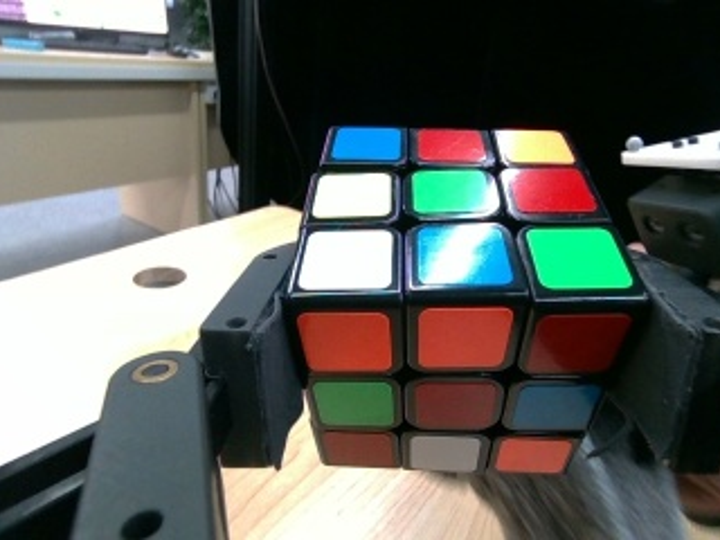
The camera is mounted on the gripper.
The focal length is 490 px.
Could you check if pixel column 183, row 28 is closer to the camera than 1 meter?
no
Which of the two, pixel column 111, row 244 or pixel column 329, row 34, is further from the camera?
pixel column 111, row 244
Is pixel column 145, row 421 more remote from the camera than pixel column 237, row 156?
no
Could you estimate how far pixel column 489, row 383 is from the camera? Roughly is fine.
about 0.1 meters
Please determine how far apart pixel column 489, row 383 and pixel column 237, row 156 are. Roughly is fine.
about 1.6 meters
